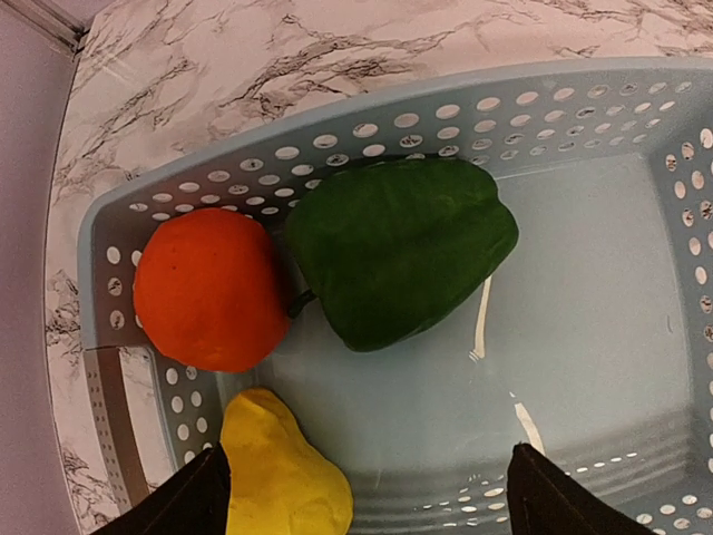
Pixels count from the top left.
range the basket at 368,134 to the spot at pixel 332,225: 0.04 meters
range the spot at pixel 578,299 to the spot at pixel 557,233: 0.03 meters
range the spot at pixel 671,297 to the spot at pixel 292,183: 0.20 meters
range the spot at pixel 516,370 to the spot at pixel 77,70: 0.47 meters
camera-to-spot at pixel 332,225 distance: 0.13 meters
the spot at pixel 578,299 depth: 0.17 meters
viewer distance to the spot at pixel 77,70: 0.28 meters
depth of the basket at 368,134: 0.13 meters
